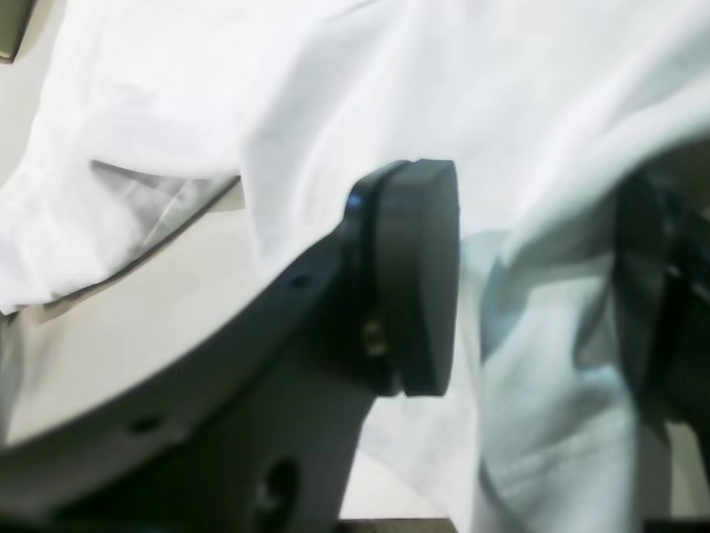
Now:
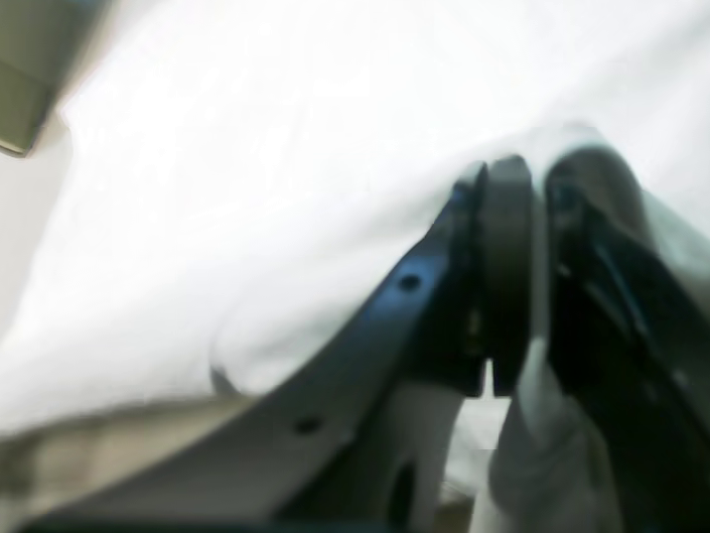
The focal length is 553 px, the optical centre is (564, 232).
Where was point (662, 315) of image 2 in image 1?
on the gripper
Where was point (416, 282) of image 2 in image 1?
on the gripper
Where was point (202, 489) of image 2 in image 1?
on the gripper
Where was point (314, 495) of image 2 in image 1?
on the gripper
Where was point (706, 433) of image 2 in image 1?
on the gripper
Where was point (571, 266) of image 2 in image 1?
on the gripper
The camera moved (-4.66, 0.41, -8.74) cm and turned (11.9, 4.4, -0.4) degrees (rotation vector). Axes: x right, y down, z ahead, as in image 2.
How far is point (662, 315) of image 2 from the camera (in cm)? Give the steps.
Match in image 1: it moves with the camera, so can't triangulate
Depth: about 7.6 cm
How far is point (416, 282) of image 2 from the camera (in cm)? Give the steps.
Match in image 1: it moves with the camera, so can't triangulate
Depth: about 8.3 cm
